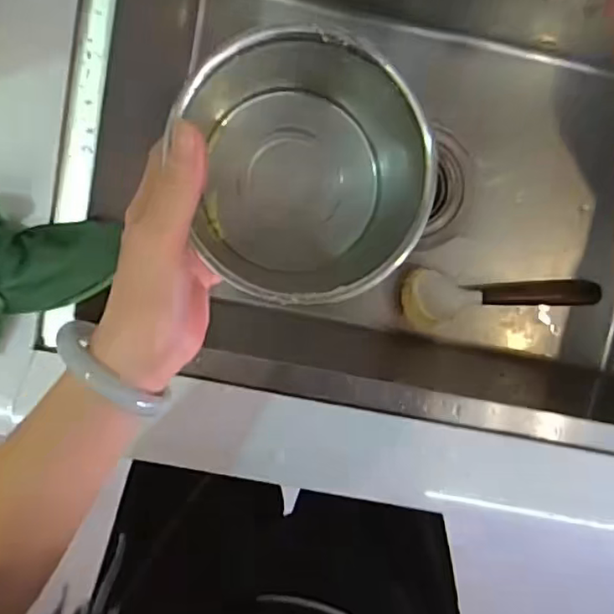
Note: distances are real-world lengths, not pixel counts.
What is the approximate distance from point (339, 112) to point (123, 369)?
0.716 ft

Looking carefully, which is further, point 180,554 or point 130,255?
point 180,554

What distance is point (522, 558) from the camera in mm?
450

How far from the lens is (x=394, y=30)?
66.6cm

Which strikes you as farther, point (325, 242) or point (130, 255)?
point (325, 242)

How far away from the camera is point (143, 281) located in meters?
0.300

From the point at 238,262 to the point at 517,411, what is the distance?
0.257 m

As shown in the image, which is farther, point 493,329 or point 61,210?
point 493,329

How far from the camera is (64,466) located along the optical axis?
0.321m

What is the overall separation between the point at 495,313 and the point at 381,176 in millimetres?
363

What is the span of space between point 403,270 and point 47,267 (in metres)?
0.390

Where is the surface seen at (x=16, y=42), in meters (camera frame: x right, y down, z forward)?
(-0.211, -0.192, 0.452)

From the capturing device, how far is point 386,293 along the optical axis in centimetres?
71.1

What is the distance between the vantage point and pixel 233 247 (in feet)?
1.332

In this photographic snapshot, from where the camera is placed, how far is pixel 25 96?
0.453 meters

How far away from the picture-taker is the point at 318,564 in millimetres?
526

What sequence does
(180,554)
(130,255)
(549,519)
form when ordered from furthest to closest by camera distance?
(180,554)
(549,519)
(130,255)

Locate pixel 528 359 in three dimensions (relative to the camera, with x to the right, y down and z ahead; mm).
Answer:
(227, 54, 598)

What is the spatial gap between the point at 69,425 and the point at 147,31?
1.059 feet

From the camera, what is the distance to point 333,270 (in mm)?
412

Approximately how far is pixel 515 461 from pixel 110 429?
314mm

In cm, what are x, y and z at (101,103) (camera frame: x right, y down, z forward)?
(-15.4, -15.3, 46.4)

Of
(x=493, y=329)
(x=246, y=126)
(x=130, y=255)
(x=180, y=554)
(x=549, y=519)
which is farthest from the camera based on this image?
(x=493, y=329)
